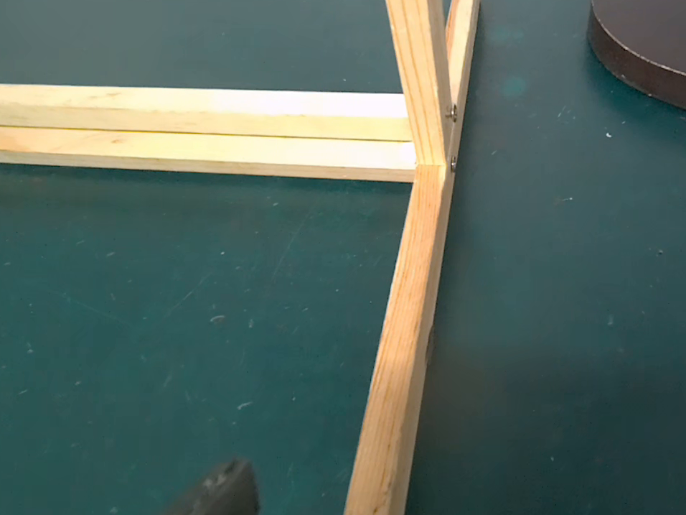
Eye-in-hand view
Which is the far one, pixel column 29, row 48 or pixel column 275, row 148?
Looks like pixel column 29, row 48.

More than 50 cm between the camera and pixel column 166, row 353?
nope

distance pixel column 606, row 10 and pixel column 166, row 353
Estimated: 25.5 cm.

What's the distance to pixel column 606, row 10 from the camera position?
Somewhere near 22.4 cm.

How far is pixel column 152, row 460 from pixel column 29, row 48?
Just about 28.5 cm.

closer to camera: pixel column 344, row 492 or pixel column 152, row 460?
That would be pixel column 344, row 492.

